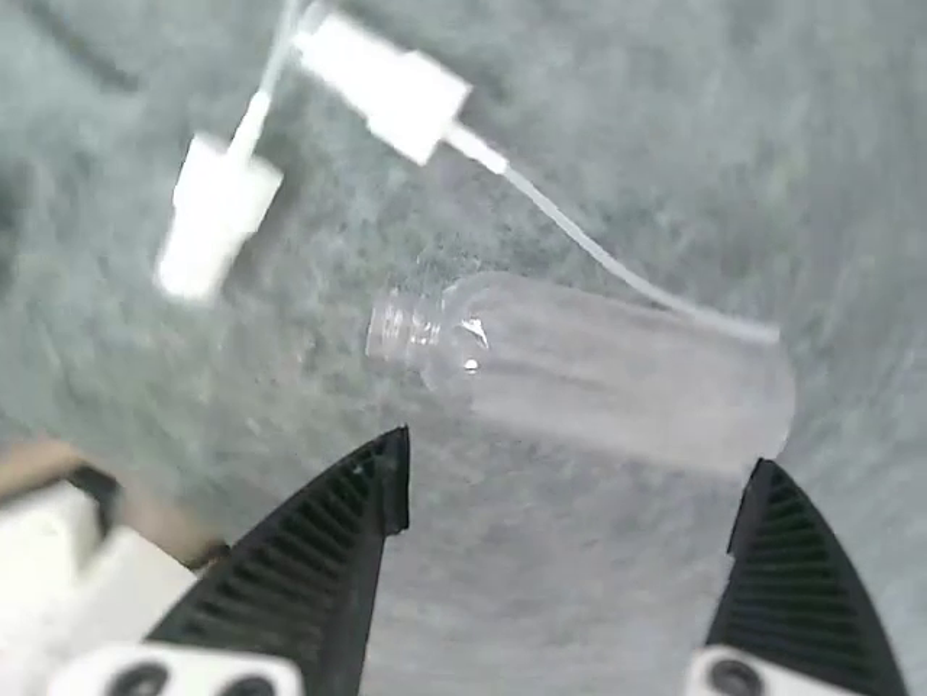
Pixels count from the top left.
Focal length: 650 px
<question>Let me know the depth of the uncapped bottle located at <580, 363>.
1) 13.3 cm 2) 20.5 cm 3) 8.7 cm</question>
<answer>2)</answer>
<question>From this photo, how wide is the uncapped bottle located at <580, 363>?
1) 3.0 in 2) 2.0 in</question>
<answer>2)</answer>
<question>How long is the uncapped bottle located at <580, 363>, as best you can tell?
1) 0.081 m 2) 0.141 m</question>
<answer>2)</answer>
